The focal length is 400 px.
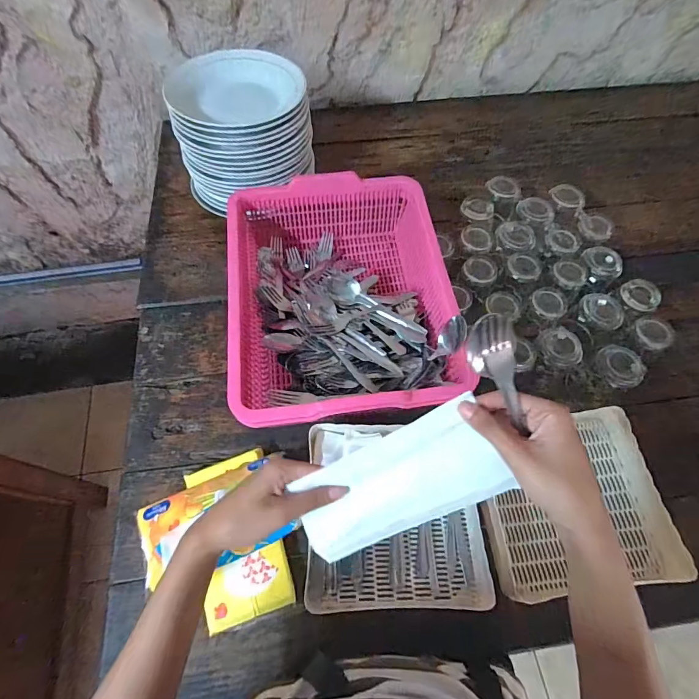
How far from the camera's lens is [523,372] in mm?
550

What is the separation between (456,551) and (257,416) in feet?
0.990

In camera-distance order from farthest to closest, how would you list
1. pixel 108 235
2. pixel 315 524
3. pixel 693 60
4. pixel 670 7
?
pixel 108 235, pixel 693 60, pixel 670 7, pixel 315 524

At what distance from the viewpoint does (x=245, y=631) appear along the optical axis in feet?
1.579

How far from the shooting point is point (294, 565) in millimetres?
504

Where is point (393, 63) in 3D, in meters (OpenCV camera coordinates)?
(0.100, -0.642, 0.910)

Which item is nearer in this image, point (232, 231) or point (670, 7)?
point (232, 231)

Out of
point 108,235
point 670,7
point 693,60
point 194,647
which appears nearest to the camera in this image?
point 194,647

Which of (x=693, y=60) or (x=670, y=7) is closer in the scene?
(x=670, y=7)

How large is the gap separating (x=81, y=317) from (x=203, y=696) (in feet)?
4.421

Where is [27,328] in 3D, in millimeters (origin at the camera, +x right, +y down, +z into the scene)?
(-1100, -70, 1383)

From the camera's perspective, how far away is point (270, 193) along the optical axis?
0.657 m

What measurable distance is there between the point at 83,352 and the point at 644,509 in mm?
1674

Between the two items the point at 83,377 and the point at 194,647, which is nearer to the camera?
the point at 194,647

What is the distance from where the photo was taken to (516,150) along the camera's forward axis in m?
0.893

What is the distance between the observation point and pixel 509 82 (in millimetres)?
997

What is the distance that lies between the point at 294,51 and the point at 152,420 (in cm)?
80.9

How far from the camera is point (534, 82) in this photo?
3.289 feet

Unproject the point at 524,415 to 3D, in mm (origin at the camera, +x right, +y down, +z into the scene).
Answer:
(133, 50, 307)

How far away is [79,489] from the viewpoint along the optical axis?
1.115m

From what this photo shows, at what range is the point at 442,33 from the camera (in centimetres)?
87.7

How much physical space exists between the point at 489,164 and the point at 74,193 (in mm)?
1088

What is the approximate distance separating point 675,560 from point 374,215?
63.3 centimetres
